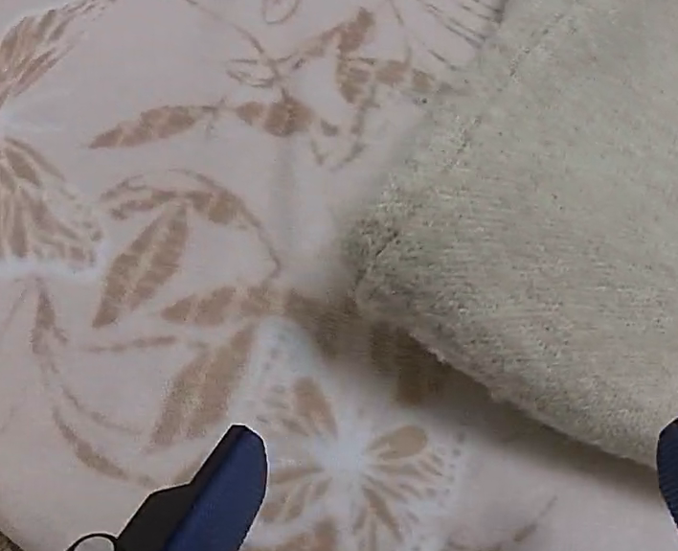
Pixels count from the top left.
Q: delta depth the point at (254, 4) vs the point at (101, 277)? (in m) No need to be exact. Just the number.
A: 0.05
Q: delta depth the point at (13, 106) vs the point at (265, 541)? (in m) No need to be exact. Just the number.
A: 0.04
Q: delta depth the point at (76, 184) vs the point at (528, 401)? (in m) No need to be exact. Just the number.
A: 0.04
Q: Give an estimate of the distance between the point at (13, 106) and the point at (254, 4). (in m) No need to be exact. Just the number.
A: 0.10
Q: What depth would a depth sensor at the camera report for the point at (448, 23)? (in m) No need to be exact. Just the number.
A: 0.22
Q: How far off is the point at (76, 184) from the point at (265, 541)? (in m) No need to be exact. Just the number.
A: 0.12
